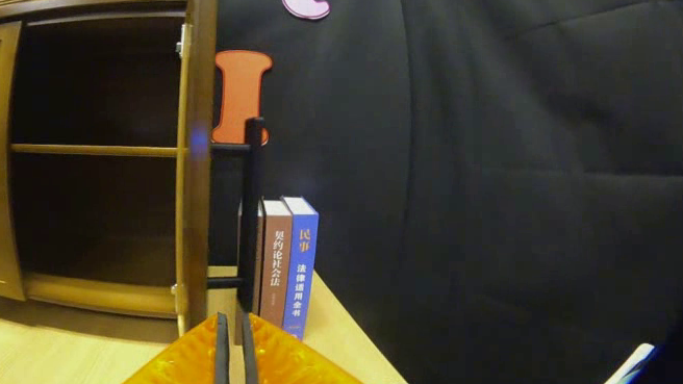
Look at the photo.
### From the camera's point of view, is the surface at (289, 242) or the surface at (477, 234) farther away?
surface at (477, 234)

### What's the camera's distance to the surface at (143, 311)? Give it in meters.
0.45

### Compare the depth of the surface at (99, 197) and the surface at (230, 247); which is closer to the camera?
surface at (99, 197)

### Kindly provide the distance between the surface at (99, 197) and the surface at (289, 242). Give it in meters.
0.53

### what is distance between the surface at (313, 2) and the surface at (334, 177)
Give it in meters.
0.64

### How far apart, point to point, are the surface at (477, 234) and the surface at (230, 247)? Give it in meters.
0.75

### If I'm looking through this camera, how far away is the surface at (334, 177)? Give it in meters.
1.04

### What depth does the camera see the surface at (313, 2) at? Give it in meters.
0.92

